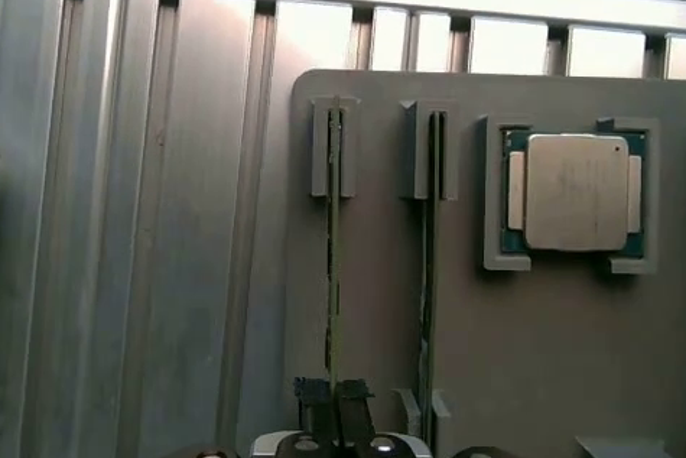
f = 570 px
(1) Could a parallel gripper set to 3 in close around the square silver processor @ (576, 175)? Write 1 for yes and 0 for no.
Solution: 1
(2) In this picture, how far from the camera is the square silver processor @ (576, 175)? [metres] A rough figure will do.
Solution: About 0.21 m.
